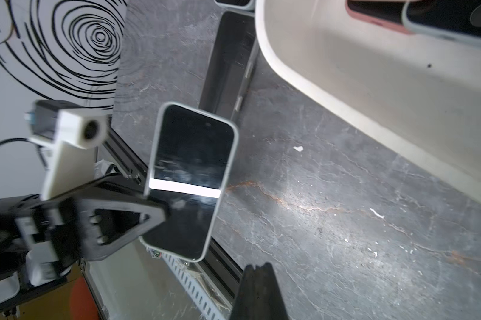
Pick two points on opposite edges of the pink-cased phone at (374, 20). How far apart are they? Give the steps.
Real size ≈ 5.9 cm
Edges: (345, 9), (411, 34)
Size in the image = sqrt((411 - 345)^2 + (34 - 9)^2) = 71 px
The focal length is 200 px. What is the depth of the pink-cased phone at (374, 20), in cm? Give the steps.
Distance from the camera = focal length * real size / size in the image = 200 * 5.9 / 71 = 16.6 cm
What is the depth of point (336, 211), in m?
0.213
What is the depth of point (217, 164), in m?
0.193
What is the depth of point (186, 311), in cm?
37.5
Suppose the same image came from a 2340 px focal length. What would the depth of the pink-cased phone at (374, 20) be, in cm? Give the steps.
Distance from the camera = focal length * real size / size in the image = 2340 * 5.9 / 71 = 194.5 cm
